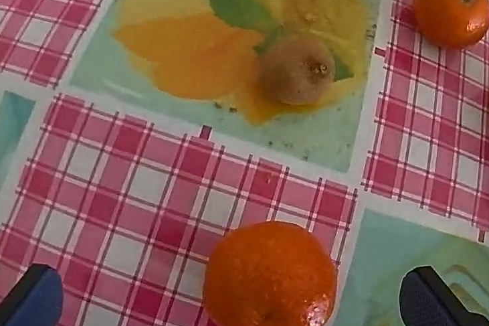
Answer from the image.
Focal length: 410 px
Q1. How far into the scene is the kiwi at x=298, y=69, counting from the camera?
Options: 197 mm | 93 mm | 135 mm | 287 mm
A1. 135 mm

Q2. How far into the scene is the big orange at x=269, y=295, counting from the camera?
Options: 33 mm | 18 mm | 104 mm | 58 mm
A2. 104 mm

Q3. How far into the scene is the mandarin at x=451, y=9, counting from the camera?
Options: 31 mm | 144 mm | 67 mm | 14 mm
A3. 144 mm

